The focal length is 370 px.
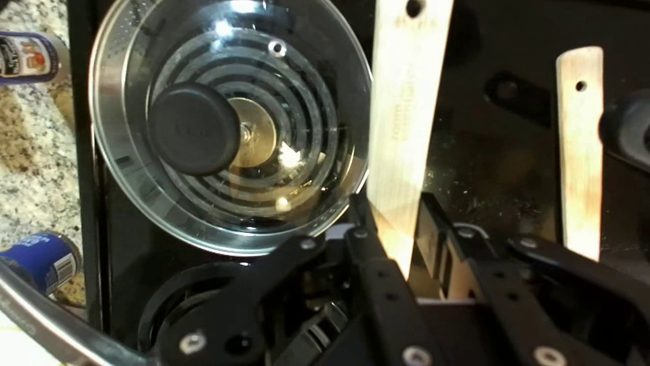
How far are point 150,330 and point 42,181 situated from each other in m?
0.20

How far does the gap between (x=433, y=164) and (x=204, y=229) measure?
0.622 feet

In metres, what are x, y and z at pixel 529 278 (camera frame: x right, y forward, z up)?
(0.063, 0.116, -0.029)

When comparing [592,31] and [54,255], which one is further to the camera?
[54,255]

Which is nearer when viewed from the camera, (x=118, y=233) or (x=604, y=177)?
(x=604, y=177)

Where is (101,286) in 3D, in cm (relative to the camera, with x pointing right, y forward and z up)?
(-21.7, 35.9, -9.9)

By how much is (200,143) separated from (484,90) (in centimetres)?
18.9

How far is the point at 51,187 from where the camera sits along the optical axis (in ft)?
1.31

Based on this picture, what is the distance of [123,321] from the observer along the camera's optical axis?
37.5 centimetres

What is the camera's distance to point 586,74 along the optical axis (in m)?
0.24

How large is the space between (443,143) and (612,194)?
0.12 meters

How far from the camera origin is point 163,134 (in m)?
0.21

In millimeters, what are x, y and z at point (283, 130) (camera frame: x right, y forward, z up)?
(-32, 274, 40)

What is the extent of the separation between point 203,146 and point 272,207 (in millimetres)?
100

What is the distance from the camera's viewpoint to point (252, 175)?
290 millimetres

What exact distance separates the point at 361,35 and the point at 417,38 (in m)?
0.14

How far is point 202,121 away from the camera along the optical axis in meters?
0.20

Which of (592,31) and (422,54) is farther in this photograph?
(592,31)

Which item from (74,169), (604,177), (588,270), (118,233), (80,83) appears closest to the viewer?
(588,270)

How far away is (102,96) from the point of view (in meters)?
0.28

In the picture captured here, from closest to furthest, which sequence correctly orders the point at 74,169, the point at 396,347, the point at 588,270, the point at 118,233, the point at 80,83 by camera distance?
the point at 396,347 < the point at 588,270 < the point at 80,83 < the point at 118,233 < the point at 74,169

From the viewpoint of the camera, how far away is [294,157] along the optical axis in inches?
11.04

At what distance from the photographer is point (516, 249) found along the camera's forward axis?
0.12 meters
